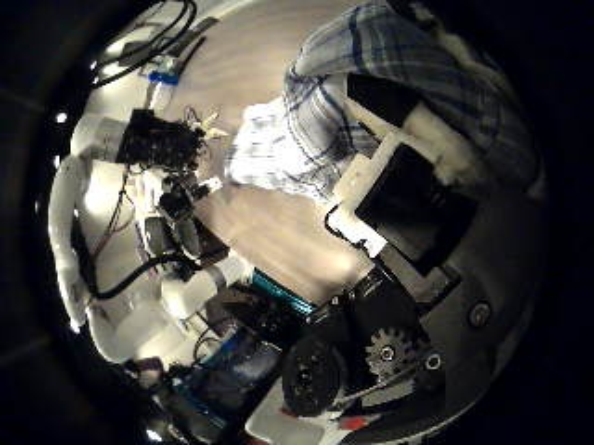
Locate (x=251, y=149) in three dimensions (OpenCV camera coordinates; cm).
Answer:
(-8.8, -15.3, 28.0)

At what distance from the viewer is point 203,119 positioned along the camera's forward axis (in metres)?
0.361

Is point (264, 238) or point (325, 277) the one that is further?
point (264, 238)

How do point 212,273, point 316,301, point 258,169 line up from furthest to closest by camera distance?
point 212,273
point 316,301
point 258,169

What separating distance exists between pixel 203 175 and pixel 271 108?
315 mm

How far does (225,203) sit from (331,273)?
0.339 m

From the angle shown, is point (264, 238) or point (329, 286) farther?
point (264, 238)

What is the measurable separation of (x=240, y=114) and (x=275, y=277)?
1.459 feet

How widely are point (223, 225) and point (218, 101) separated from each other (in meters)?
0.401

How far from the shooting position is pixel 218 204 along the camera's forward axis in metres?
0.400

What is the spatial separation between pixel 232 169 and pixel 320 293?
362 mm

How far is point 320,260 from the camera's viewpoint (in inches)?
11.47

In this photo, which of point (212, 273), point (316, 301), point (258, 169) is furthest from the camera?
point (212, 273)

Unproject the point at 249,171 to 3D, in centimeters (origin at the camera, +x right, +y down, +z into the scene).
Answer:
(-9.0, -10.1, 28.2)

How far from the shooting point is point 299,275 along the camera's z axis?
1.064ft

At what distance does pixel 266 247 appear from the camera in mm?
350

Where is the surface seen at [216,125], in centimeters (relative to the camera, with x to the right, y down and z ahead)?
(-22.9, -28.4, 33.9)

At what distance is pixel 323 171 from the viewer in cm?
23.6

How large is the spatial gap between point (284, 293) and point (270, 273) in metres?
0.173

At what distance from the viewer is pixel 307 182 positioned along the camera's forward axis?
0.250 metres

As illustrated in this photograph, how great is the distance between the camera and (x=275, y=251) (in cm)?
33.9

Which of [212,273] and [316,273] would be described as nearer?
[316,273]

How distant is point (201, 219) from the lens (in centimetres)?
46.4
